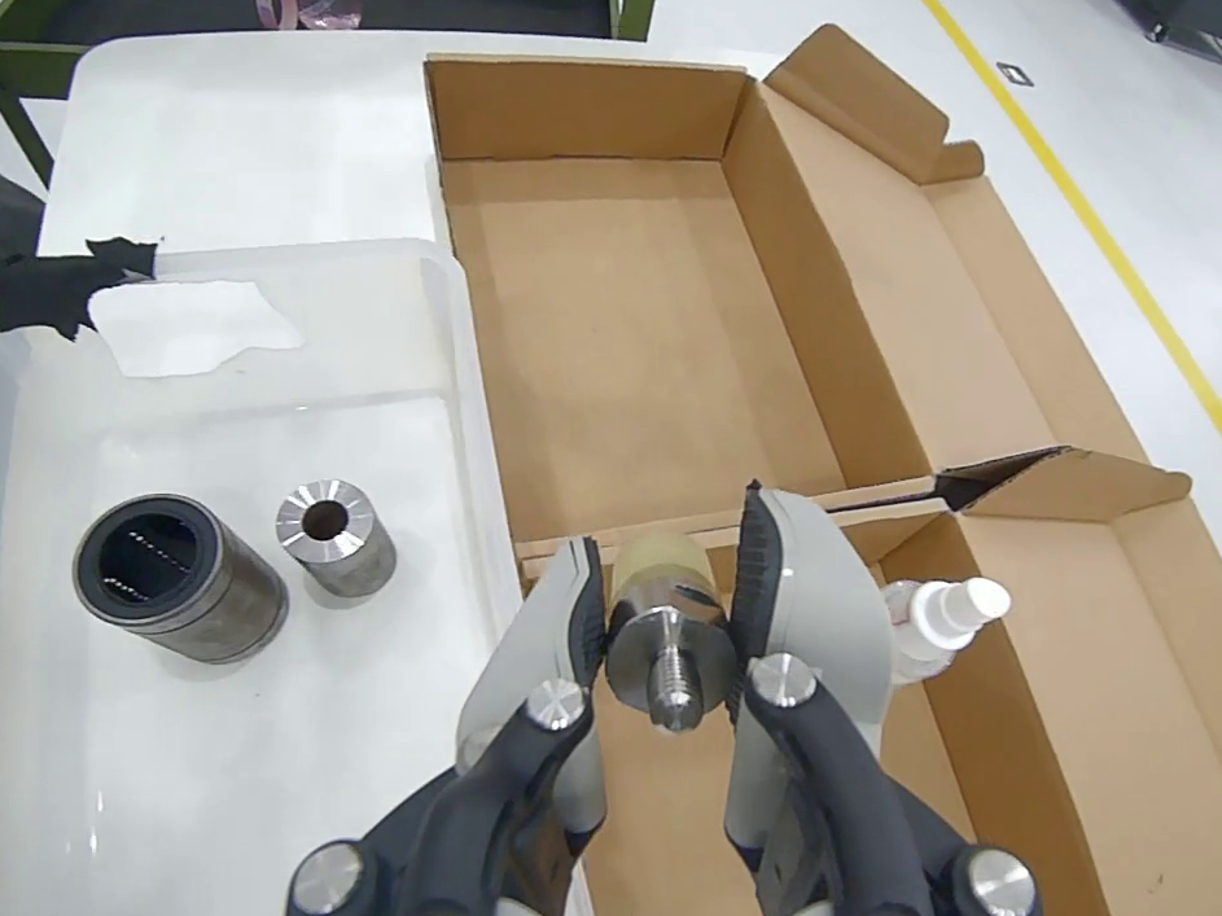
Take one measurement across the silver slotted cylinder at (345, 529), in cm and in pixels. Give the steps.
True size ≈ 3.6 cm
Opposite edges: (306, 569), (371, 504)
Apparent size = √((371 - 306)² + (569 - 504)²) = 92 px
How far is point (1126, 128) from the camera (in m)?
2.031
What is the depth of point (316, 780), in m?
0.267
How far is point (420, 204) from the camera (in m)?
0.395
